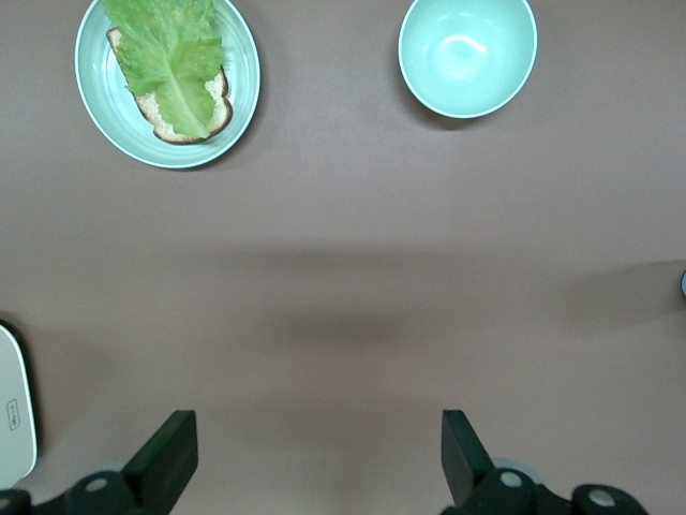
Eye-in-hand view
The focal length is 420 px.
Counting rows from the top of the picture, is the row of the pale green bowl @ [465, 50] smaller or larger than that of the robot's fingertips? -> smaller
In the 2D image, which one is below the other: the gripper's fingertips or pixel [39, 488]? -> pixel [39, 488]
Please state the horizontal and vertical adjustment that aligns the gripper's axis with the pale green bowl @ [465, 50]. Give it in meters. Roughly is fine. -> right: 0.14 m and up: 0.26 m
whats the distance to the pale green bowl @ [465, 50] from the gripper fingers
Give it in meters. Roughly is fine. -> 0.42 m
